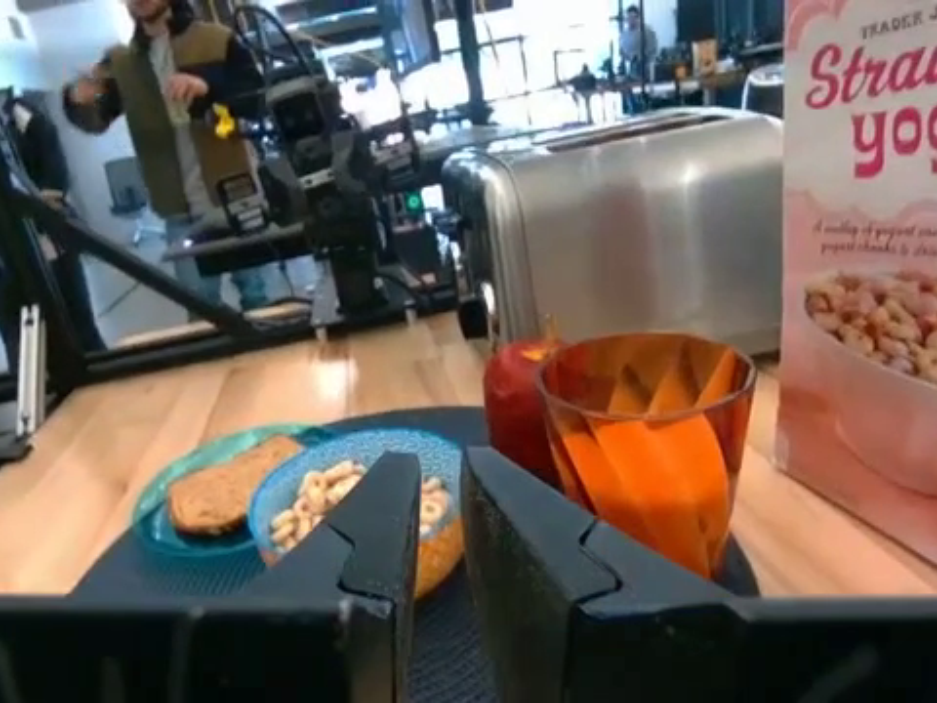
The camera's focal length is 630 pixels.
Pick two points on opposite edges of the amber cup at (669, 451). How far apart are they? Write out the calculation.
True size ≈ 8.0 cm
Edge pixels: (547, 429), (741, 464)
Apparent size = √((741 − 547)² + (464 − 429)²) = 197 px
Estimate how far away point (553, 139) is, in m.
0.535
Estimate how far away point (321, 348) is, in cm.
73.0
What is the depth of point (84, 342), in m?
0.775
